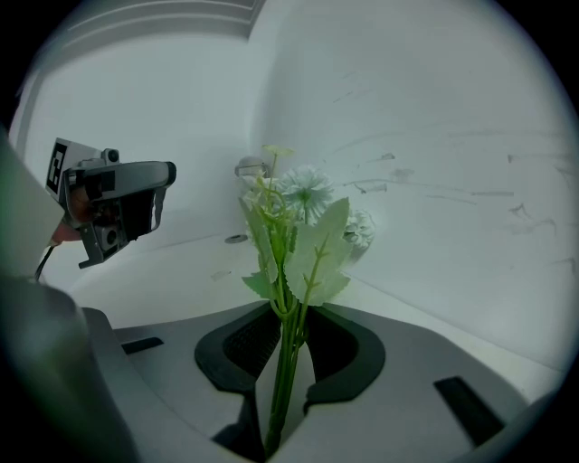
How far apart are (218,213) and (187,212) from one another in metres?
0.095

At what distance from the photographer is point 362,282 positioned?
0.171 meters

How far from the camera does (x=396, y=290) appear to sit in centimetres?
13.1

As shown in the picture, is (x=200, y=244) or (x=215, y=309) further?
(x=200, y=244)

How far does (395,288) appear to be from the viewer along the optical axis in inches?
5.19

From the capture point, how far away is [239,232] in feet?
1.460

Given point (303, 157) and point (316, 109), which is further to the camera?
point (303, 157)

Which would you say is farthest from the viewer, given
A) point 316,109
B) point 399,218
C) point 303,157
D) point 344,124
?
point 303,157

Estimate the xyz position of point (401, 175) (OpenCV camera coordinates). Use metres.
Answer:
(0.107, -0.053, 0.106)

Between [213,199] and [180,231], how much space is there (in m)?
0.144

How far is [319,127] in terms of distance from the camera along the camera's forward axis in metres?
0.171

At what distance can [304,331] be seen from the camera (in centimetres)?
8.6

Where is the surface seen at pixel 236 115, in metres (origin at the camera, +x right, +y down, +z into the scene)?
(-0.180, -0.386, 0.358)

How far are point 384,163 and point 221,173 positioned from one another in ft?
1.404

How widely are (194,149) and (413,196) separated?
1.659 feet

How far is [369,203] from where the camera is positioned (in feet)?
0.472

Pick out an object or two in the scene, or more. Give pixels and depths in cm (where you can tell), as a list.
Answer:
- blooms [303, 194]
- stems [288, 339]: 8.6 cm

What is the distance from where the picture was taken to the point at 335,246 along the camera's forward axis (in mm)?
83
